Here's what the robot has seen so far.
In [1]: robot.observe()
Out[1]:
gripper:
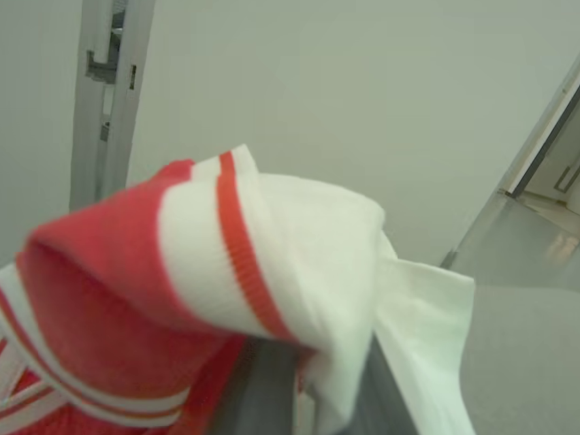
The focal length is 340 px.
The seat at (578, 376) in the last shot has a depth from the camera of 392 mm.
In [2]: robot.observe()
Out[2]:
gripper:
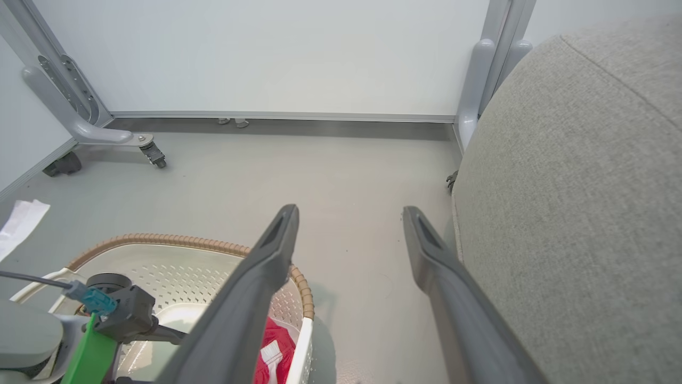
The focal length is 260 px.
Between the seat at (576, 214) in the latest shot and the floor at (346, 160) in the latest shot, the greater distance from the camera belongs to the floor.
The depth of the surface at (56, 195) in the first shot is 537 mm.
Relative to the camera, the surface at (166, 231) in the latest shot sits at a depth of 505 mm.
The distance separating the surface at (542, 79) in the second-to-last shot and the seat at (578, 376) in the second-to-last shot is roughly 706 mm.
